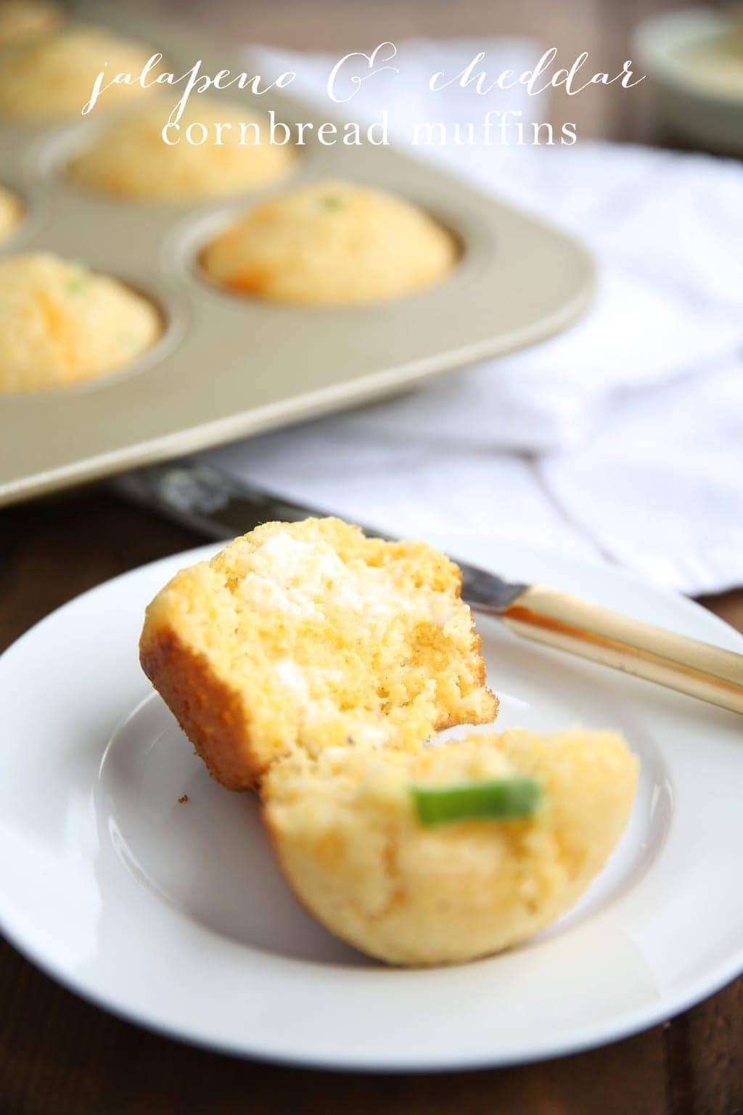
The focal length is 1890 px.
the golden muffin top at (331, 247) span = 7.1 cm
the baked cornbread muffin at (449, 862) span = 5.7 cm
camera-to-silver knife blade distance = 42.5 cm
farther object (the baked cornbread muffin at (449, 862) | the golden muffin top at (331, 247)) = the golden muffin top
